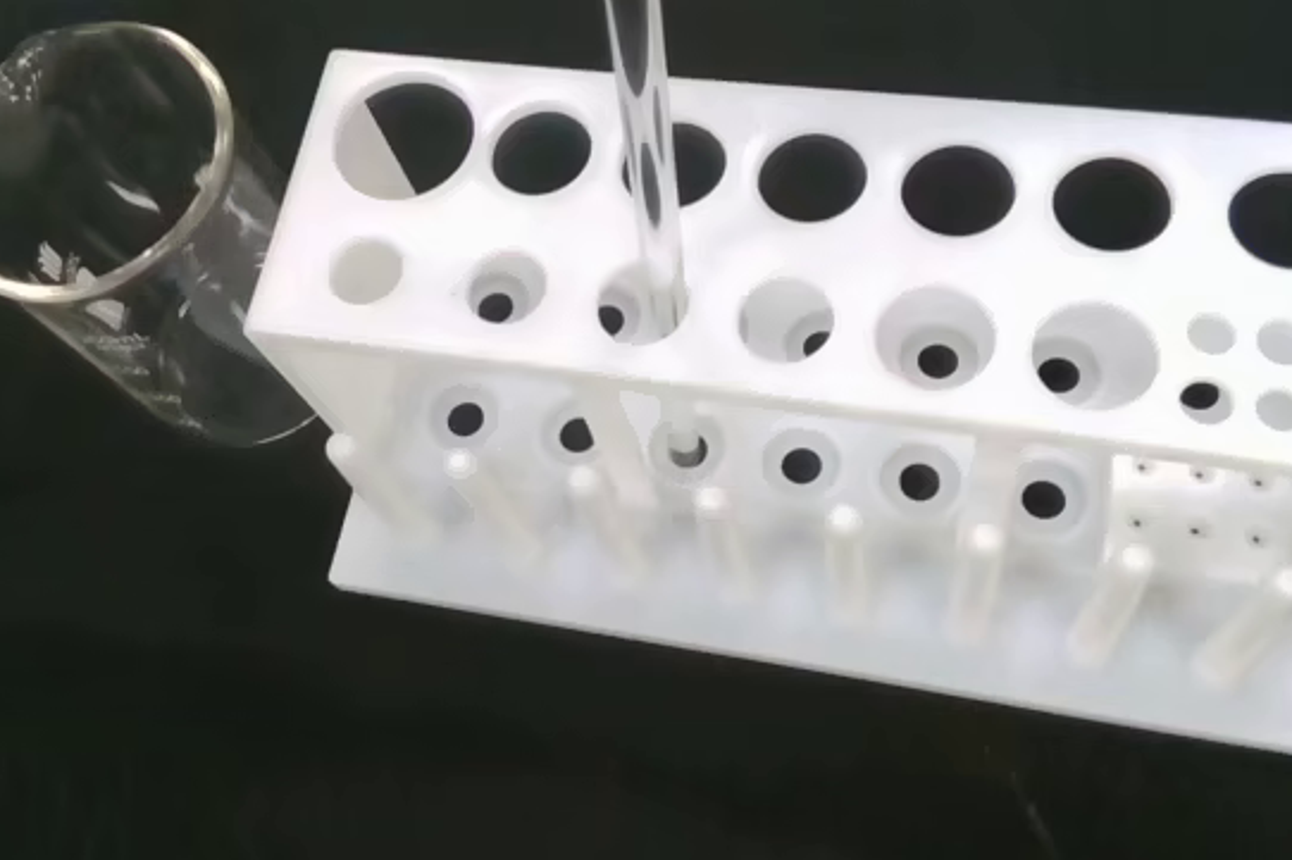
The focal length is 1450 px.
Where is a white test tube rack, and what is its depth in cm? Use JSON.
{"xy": [1028, 399], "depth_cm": 26.4}
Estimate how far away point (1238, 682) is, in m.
0.318
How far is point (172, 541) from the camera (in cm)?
38.0
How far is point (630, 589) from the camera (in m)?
0.349
